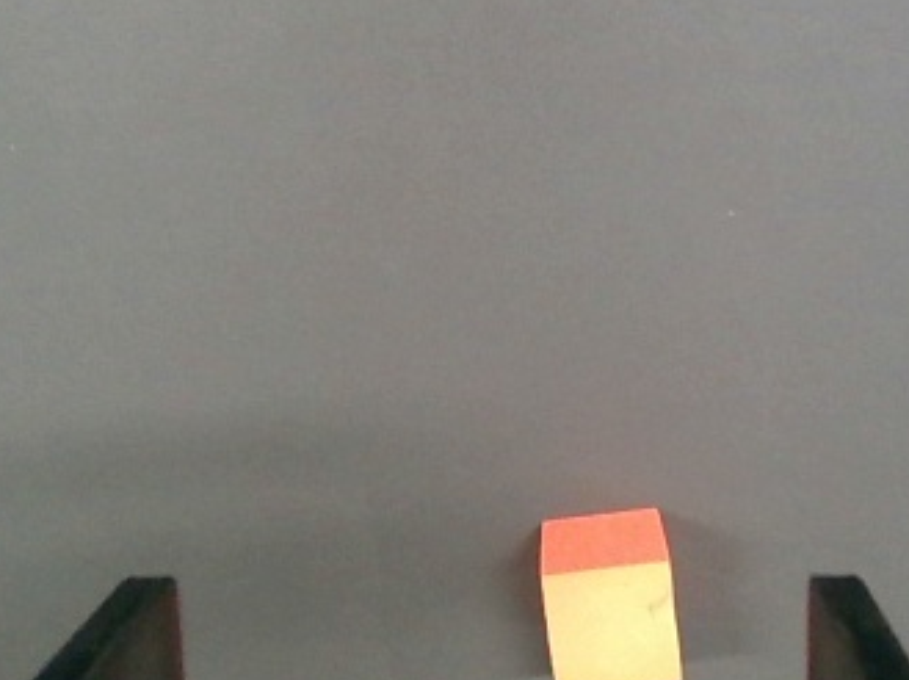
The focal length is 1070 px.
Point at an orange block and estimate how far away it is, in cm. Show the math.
Location: (606, 562)
Endpoints: (544, 610), (673, 595)
Apparent size = √((673 − 544)² + (610 − 595)²) = 130 px
Physical size ≈ 6.0 cm
Depth = focal length × physical size ÷ apparent size = 1070 × 6.0 ÷ 130 = 49.4 cm
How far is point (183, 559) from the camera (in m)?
0.560
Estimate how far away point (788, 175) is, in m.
0.526
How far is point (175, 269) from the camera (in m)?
0.535
